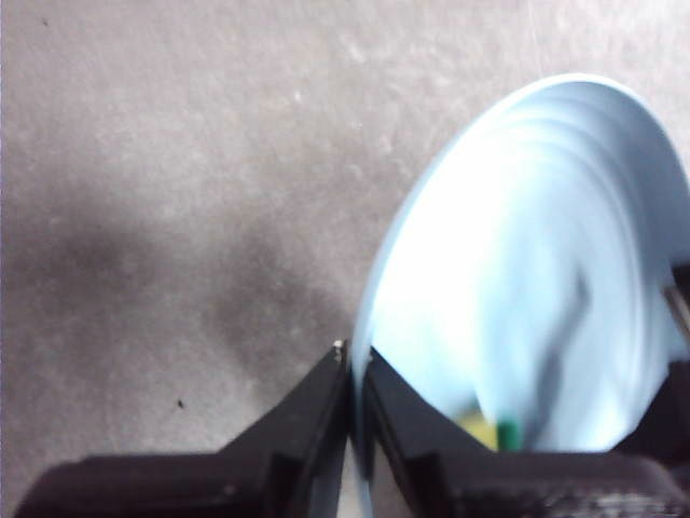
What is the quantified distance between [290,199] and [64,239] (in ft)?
0.42

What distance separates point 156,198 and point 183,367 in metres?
0.10

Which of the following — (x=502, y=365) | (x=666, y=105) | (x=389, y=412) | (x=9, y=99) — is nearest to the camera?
(x=389, y=412)

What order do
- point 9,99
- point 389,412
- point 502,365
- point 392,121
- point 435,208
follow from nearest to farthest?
point 389,412
point 435,208
point 502,365
point 9,99
point 392,121

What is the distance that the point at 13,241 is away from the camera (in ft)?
0.79

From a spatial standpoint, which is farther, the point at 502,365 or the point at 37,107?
the point at 37,107

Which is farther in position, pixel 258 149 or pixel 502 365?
pixel 258 149

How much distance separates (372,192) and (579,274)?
17.7 cm

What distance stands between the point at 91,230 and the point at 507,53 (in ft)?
1.33

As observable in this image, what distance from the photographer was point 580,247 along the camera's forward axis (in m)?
0.20

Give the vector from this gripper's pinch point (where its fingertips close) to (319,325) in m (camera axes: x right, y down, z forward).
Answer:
(-0.020, 0.011, 0.153)

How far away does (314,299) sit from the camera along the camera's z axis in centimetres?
29.1

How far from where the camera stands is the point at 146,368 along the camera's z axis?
0.795 ft

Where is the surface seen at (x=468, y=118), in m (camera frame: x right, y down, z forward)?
(0.098, -0.121, 0.419)

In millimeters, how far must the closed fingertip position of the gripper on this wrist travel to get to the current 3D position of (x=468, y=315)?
54

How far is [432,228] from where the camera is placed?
0.510 feet

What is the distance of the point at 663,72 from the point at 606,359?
0.55 metres

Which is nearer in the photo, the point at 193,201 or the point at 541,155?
the point at 541,155

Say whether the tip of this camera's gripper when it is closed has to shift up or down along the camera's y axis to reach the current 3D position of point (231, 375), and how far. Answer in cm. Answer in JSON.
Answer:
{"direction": "down", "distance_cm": 3.3}

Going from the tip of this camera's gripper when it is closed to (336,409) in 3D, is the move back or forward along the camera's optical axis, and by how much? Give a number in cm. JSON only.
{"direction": "back", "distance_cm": 3.1}

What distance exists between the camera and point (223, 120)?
32.0 centimetres

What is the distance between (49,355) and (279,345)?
4.31 inches

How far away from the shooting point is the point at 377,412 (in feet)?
0.31

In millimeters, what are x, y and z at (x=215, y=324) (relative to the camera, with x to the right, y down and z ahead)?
(-74, 35, 263)

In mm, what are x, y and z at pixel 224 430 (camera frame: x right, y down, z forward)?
(-64, 84, 243)

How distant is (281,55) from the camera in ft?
1.19

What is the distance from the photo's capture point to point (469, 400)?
0.548 ft
